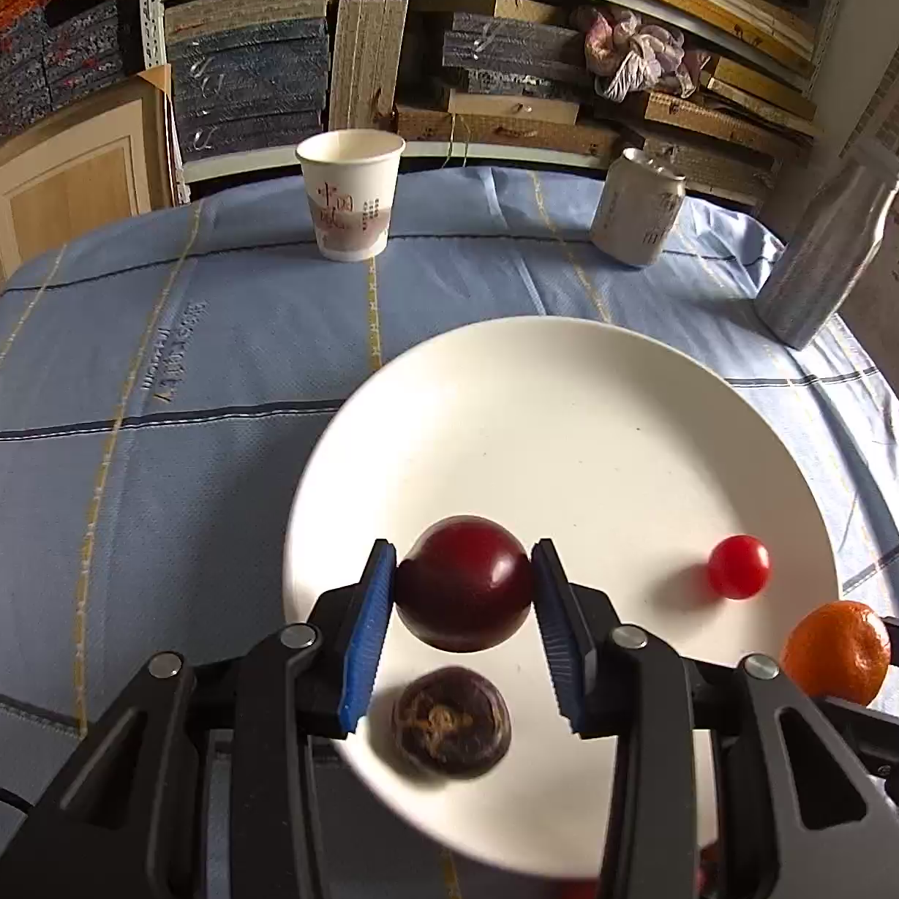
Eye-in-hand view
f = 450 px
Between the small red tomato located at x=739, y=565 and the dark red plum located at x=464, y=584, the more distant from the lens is the small red tomato.
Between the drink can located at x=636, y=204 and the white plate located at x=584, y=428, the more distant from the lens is the drink can.
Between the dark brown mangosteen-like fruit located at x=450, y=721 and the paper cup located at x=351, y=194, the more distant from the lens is the paper cup.
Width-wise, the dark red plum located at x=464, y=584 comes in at 36 millimetres.
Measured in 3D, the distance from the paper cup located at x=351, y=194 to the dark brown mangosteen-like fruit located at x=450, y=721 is 284 millimetres.
